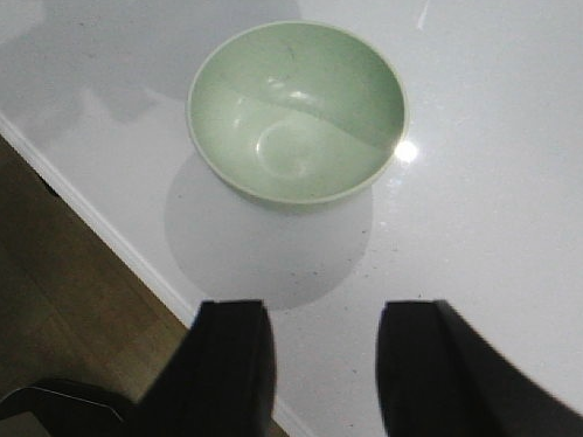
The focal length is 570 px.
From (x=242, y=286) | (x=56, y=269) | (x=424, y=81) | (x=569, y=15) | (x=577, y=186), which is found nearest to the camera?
(x=242, y=286)

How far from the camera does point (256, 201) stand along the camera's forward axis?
333mm

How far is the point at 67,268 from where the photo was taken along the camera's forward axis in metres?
1.064

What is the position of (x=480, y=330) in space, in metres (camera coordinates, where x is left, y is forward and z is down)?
(-0.115, 0.352, 0.068)

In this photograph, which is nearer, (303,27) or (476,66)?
(303,27)

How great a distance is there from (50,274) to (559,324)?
36.34 inches

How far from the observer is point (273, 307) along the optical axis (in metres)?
0.355

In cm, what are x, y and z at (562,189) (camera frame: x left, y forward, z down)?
(-18.7, 39.3, -2.0)

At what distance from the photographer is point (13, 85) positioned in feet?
1.372

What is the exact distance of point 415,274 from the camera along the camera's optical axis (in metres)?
0.366

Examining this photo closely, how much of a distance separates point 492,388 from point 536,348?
0.967 ft

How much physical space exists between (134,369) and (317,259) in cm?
72.3

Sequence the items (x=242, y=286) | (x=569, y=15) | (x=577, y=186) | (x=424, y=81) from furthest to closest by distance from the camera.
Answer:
(x=569, y=15) → (x=424, y=81) → (x=577, y=186) → (x=242, y=286)

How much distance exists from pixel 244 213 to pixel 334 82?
0.351 feet

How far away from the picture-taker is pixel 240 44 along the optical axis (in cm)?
36.4

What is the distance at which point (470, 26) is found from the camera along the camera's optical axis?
0.454 meters

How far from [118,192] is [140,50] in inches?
4.68

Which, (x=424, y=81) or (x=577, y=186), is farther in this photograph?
(x=424, y=81)

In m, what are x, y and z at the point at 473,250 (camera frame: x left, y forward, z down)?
(-0.119, 0.373, 0.021)

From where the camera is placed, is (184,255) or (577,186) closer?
(184,255)

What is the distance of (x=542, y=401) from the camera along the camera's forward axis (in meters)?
0.081

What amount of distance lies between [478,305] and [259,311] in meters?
0.279

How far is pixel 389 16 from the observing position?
45.6 centimetres
